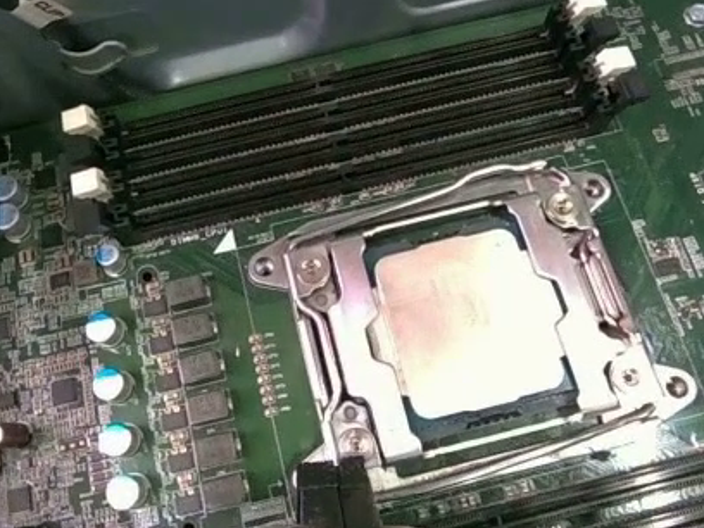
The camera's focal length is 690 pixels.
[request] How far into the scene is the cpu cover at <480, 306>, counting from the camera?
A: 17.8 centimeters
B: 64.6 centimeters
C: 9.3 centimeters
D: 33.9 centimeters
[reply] A
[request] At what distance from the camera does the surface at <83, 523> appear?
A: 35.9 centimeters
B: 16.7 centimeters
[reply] B
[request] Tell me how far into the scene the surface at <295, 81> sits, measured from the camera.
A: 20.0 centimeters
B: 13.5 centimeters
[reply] A
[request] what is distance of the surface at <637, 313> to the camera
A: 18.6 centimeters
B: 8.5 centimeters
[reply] A
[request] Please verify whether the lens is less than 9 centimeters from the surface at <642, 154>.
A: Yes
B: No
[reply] B
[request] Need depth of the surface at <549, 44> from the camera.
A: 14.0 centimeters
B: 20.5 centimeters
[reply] B
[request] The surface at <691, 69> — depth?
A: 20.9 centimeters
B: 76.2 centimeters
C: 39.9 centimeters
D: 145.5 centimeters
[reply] A
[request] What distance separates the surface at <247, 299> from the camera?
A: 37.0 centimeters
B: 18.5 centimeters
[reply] B
